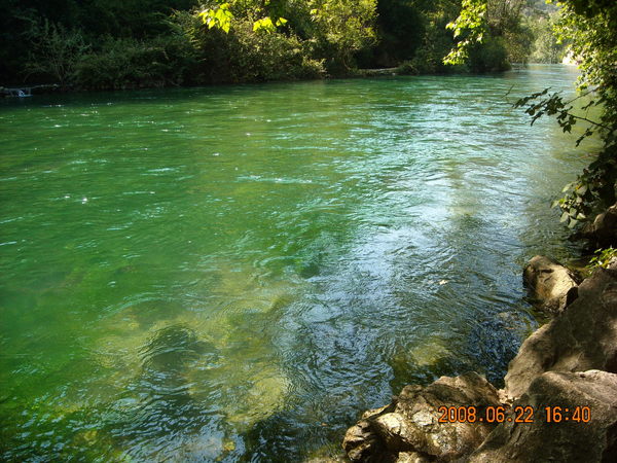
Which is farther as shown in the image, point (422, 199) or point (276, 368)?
point (422, 199)

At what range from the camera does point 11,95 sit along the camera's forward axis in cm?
2272

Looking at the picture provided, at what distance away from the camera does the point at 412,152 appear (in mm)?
11789

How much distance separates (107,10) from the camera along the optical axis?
1180 inches

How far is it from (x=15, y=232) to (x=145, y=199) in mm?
2078

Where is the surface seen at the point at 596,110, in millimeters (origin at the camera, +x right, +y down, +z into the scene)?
(11745, -4920, 18844)

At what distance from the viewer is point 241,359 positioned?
4.00 m

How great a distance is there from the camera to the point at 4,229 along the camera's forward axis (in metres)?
6.81

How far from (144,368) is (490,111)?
18280 millimetres

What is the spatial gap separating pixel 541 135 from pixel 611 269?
39.4 ft

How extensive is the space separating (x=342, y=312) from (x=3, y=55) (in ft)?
93.7

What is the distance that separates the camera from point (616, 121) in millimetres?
5445

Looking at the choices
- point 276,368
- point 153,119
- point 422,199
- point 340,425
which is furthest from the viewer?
point 153,119

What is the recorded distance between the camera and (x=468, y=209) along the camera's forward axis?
764cm

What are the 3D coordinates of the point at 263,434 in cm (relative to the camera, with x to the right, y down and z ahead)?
(-31, 142, 323)

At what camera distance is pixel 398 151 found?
39.0 feet

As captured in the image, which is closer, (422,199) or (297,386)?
(297,386)

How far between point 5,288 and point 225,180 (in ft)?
15.5

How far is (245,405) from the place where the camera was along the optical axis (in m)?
3.50

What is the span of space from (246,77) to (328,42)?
10.7 meters

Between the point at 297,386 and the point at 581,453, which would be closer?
the point at 581,453

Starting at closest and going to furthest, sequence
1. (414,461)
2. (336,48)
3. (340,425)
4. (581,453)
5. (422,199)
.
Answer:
(581,453) < (414,461) < (340,425) < (422,199) < (336,48)

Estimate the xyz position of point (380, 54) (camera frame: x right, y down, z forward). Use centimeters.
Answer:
(765, -1871, 4881)
